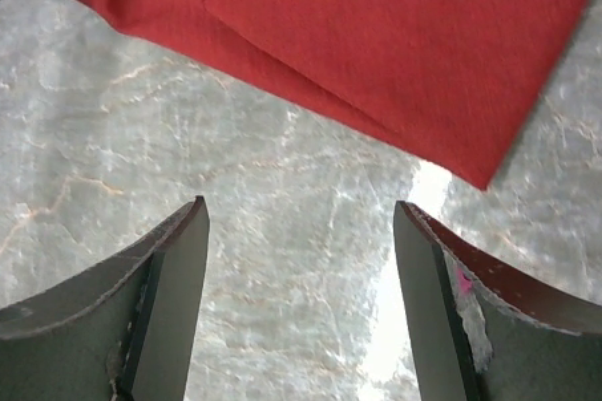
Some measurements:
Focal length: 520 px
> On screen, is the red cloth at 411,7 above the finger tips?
yes
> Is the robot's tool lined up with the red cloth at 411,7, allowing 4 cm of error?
no
